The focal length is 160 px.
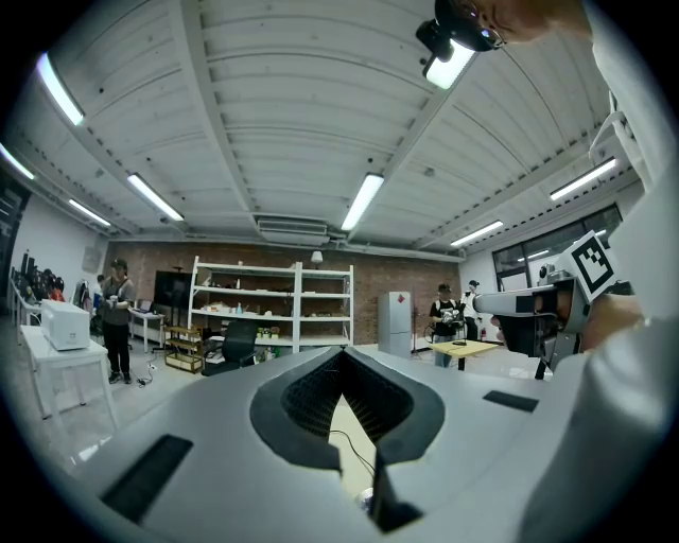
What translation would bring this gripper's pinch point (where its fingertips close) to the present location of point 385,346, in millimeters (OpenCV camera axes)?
(876, 1568, 2973)

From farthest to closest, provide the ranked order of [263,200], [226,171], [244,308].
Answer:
[244,308], [263,200], [226,171]

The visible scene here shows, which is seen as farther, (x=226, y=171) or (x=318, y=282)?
(x=318, y=282)

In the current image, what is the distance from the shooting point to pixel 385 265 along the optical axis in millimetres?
3919

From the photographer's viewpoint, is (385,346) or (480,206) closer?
(480,206)

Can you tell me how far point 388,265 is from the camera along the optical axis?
3.941 meters

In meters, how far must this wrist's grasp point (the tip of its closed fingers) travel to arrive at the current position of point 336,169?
2.136

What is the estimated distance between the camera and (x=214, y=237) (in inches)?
115.30

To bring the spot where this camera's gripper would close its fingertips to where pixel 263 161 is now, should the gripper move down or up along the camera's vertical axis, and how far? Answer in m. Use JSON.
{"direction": "up", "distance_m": 1.347}

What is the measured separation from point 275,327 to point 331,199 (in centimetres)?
244.1

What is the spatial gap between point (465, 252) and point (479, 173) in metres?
3.220

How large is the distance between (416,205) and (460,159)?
3.548ft

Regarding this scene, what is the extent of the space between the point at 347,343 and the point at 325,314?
0.660m

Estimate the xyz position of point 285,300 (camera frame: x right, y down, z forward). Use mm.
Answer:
(-1093, 613, 2924)

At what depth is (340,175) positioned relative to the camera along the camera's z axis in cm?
191.1

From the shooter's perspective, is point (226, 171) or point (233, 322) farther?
point (233, 322)

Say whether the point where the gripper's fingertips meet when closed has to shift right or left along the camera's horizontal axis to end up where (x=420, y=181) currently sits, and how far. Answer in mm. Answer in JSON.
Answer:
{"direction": "right", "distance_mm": 1067}

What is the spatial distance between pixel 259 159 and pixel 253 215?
1.122 meters

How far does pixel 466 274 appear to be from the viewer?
433.9 centimetres

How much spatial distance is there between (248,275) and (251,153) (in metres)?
2.321

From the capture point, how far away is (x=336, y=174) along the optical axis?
1.893m

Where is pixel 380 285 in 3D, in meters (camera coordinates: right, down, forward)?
(0.893, 0.412, 3.768)

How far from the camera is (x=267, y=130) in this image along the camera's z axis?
121.7 cm

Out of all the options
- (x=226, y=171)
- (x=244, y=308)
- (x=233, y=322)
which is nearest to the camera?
(x=226, y=171)

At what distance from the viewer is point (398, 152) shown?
4.690 feet

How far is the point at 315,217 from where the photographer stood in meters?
2.581

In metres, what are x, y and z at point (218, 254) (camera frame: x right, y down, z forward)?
(-2.725, -0.321, 2.959)
